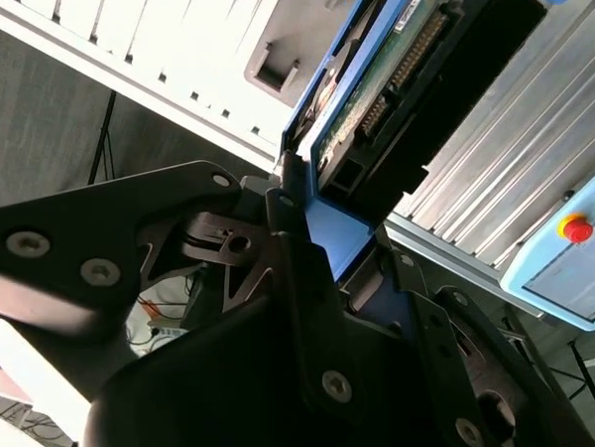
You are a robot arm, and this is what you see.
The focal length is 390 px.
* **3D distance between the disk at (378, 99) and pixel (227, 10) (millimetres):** 360
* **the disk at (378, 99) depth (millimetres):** 114
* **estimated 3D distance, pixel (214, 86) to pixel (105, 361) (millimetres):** 425
